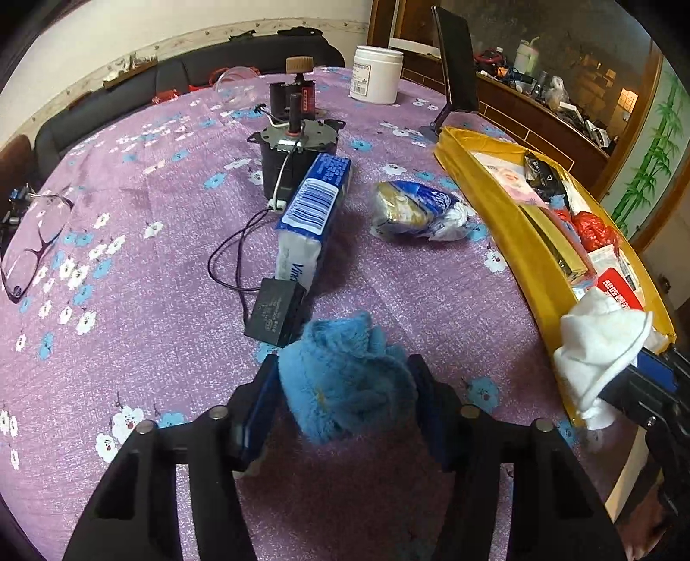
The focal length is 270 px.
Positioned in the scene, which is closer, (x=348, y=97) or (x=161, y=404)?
(x=161, y=404)

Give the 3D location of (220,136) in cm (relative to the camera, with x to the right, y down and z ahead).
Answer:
(-15.2, -19.0, 26.1)

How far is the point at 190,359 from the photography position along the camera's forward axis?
0.12m

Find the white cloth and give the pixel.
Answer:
[600, 341]

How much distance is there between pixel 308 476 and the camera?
0.10 meters

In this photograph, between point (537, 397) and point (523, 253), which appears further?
point (523, 253)

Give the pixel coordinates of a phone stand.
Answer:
[457, 65]

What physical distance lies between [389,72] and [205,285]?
434 mm

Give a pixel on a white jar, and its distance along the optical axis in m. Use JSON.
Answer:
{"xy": [375, 74], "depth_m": 0.328}

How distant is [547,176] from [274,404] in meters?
0.38

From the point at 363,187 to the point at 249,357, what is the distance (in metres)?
0.17

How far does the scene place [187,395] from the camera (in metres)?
0.11

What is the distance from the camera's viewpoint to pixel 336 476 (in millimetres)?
98

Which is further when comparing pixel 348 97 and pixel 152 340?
pixel 348 97

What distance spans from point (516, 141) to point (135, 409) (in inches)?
46.62

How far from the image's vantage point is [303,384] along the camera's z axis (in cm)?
9.7

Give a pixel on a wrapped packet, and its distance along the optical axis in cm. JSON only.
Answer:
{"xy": [414, 212], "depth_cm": 15.5}

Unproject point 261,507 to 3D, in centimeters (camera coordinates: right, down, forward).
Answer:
(-3.7, 9.6, 8.4)

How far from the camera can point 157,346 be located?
0.12m

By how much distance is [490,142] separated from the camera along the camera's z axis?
26.4cm

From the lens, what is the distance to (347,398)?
8.8 centimetres

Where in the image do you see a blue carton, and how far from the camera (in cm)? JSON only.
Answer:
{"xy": [313, 212], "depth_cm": 11.4}

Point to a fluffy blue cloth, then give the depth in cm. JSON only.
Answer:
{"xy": [345, 380], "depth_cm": 9.0}
